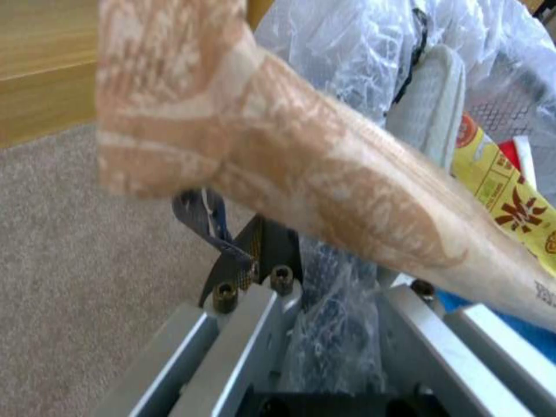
<question>How far from the camera would you say the spot at [158, 315] is?</question>
<answer>40 cm</answer>
<question>Guess how far the spot at [156, 306] is from the lens.</question>
<answer>40 cm</answer>
<question>If you stretched a string from the spot at [156, 306] straight to the spot at [167, 291], how long would it be?</question>
<answer>2 cm</answer>
<question>If I'm looking through this camera, how far away is the spot at [15, 226]?</question>
<answer>38 cm</answer>
<question>Estimate the distance from the camera to the spot at [167, 291].</question>
<answer>41 cm</answer>
<question>i need the depth for the spot at [70, 179]</question>
<answer>44 cm</answer>
<question>Please tell me the depth of the spot at [114, 236] as seen from the camera.</question>
<answer>42 cm</answer>
